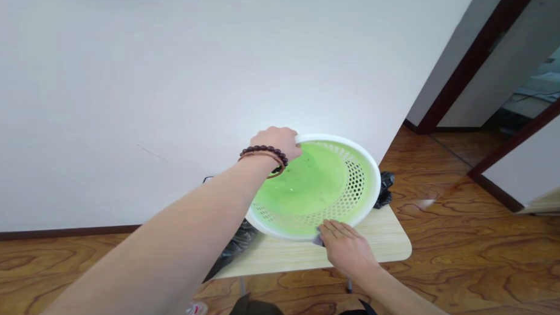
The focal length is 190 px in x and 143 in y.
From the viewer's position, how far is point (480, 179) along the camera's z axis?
1.206 metres

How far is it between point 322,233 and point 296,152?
0.717 feet

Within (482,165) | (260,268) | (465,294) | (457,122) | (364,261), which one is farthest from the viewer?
(457,122)

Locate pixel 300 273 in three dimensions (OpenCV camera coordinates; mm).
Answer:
(84, 661, 758)

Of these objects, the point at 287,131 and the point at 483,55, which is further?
the point at 483,55

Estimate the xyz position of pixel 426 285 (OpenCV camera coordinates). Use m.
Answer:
(0.625, 0.732, 0.664)

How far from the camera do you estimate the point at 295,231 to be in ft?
1.290

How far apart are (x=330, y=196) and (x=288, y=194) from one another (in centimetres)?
12.0

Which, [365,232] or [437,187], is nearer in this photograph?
[365,232]

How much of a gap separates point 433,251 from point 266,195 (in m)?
0.965

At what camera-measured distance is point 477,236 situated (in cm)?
84.7

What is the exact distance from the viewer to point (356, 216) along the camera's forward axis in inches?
14.83

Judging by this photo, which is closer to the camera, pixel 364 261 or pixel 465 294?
pixel 364 261

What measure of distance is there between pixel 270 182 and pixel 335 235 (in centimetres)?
31.1

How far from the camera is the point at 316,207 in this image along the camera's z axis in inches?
19.14

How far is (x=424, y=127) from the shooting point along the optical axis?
6.163 feet

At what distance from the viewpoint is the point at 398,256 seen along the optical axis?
408 millimetres

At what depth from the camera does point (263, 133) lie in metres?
0.310

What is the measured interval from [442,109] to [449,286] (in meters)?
1.893

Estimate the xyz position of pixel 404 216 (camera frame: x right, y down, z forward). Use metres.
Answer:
(0.723, 0.455, 0.978)

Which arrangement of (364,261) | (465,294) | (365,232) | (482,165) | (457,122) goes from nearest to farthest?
(364,261) → (365,232) → (465,294) → (482,165) → (457,122)

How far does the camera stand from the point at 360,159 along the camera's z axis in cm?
37.0

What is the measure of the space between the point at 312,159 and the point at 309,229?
1.035 feet
